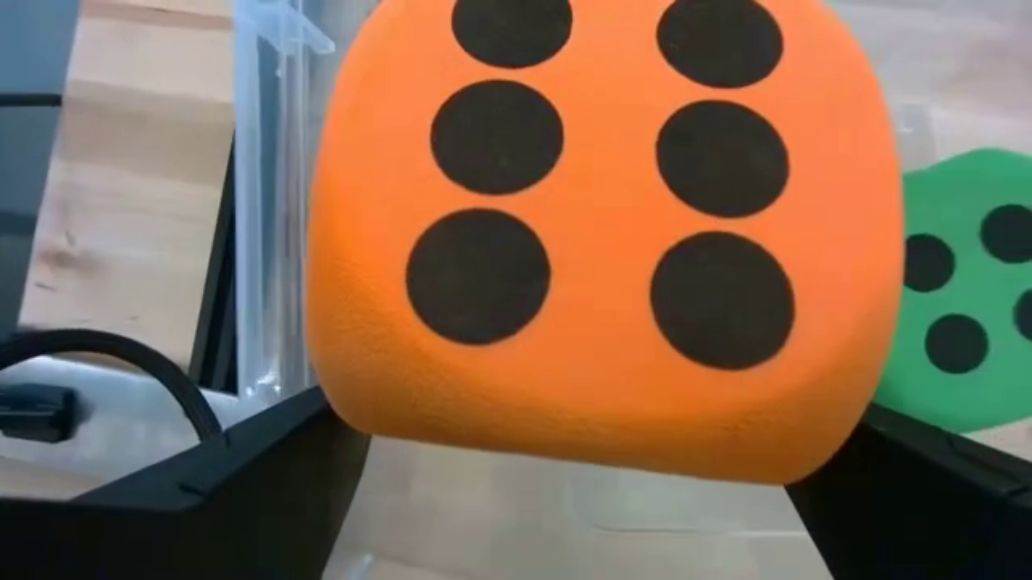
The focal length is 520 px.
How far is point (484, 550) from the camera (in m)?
0.245
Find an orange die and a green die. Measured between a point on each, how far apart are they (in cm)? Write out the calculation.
Orange die: at (607, 234), depth ≈ 6.3 cm
Green die: at (958, 372), depth ≈ 14.8 cm
Gap across the image ≈ 11.9 cm
Depth gap = 14.8 - 6.3 = 8.5 cm
Distance = √(gap across the image² + depth gap²) = √(11.9² + 8.5²) = 14.6 cm
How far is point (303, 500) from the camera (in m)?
0.078
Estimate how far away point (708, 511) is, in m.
0.235
